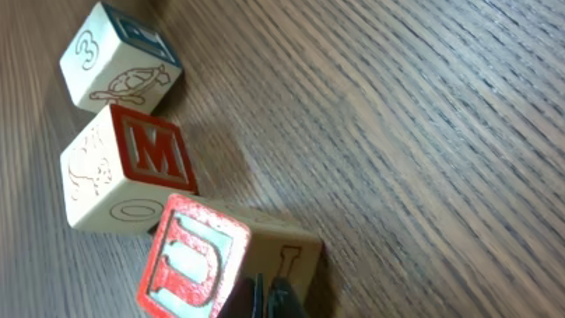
Which is further into the scene, the surface at <213, 39> or the surface at <239, 289>? the surface at <213, 39>
Depth of the surface at <427, 74> from the viewer? about 11.3 cm
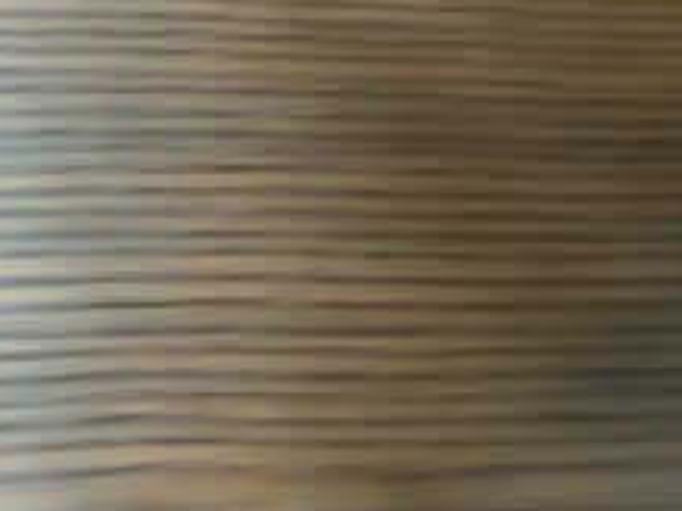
Depth of the surface at <571, 384> from the viewer? about 12.9 cm
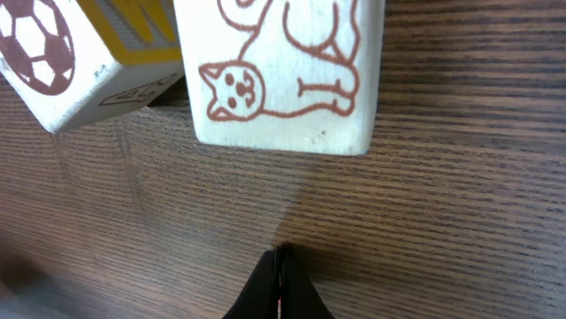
Depth of the surface at <145, 133> from the viewer? about 9.6 cm
